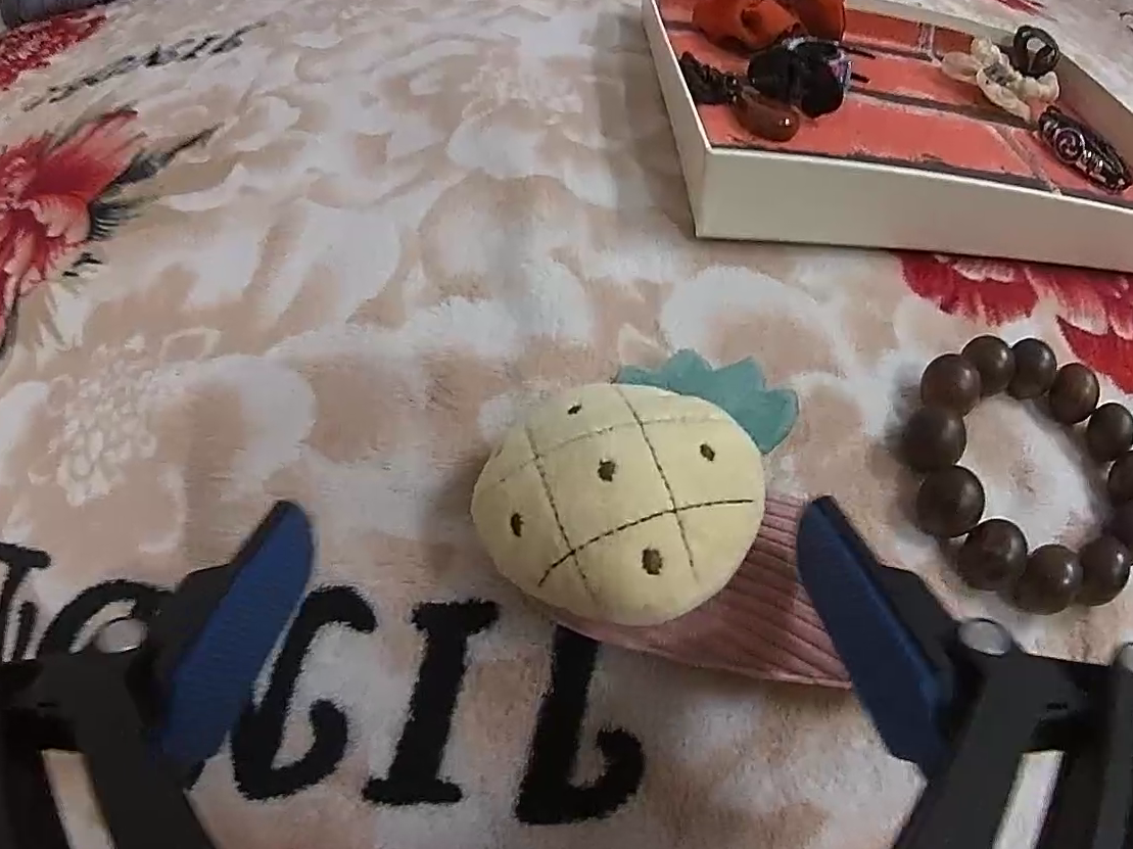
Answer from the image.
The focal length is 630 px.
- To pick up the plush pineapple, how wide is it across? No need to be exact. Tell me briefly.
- 56 mm or so.
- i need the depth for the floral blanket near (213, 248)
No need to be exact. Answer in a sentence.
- It's about 219 mm away.
